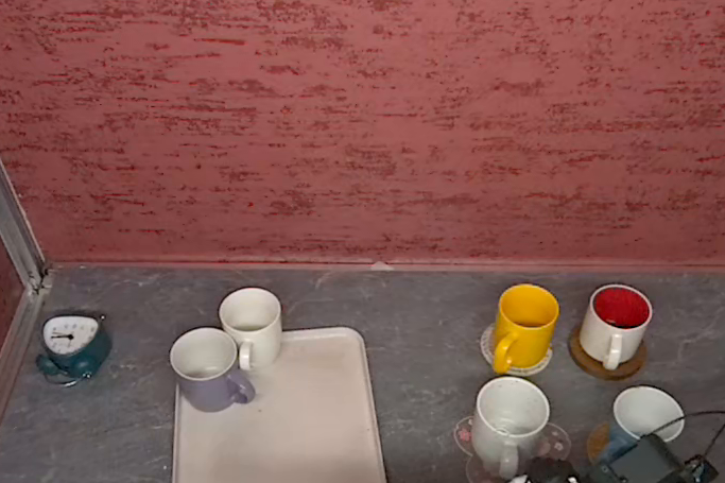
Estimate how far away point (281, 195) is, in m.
1.16
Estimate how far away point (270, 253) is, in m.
1.26
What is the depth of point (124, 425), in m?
1.06
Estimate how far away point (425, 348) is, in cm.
114.5
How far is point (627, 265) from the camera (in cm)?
127.7
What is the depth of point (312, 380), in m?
1.10
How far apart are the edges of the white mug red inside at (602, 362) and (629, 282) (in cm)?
13.5
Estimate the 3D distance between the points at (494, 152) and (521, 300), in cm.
21.6
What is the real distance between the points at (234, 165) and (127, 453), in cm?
43.6
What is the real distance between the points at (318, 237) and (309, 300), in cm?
10.5
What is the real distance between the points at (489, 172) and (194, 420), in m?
0.55
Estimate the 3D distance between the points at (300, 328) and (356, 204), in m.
0.21
